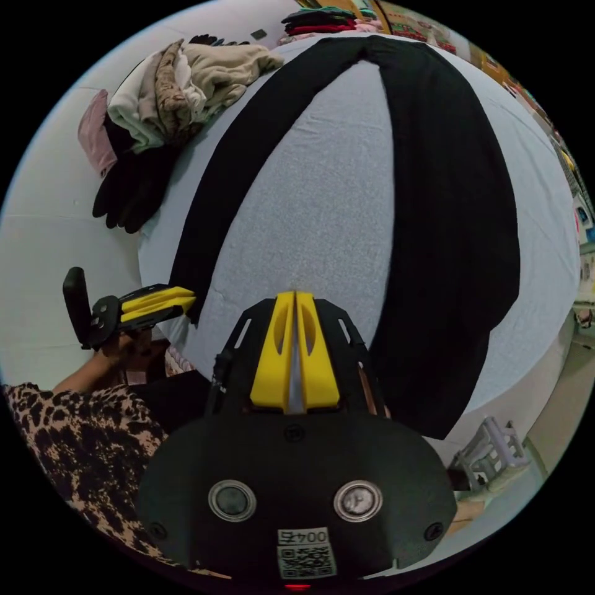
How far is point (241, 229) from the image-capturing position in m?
0.226

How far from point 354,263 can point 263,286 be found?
11.1cm

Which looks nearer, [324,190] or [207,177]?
[324,190]

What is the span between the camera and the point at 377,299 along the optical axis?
158 millimetres

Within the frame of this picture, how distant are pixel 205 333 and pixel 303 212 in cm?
23.6

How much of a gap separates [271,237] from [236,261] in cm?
6.3

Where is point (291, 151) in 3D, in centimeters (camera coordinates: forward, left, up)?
(19.0, 0.7, 21.5)

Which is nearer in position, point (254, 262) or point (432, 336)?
point (432, 336)

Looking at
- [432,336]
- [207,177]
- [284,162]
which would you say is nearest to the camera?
[432,336]

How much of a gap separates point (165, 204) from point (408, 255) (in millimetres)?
581

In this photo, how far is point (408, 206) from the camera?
14.7 centimetres

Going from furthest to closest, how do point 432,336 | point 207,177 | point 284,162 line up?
point 207,177
point 284,162
point 432,336

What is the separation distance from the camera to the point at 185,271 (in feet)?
0.939

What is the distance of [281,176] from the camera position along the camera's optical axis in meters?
0.197

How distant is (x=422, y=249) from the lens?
0.146 meters

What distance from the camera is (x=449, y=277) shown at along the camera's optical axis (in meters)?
0.133

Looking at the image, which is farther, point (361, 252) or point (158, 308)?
point (158, 308)

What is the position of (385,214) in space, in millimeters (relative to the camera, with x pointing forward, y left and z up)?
(149, -91, 90)

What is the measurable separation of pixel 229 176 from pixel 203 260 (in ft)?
0.508

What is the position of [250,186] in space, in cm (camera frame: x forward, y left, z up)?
(22.0, 6.9, 17.6)

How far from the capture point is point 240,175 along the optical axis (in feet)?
0.751

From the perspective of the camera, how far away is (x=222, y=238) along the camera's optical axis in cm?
24.3

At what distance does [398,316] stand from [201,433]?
0.589 feet
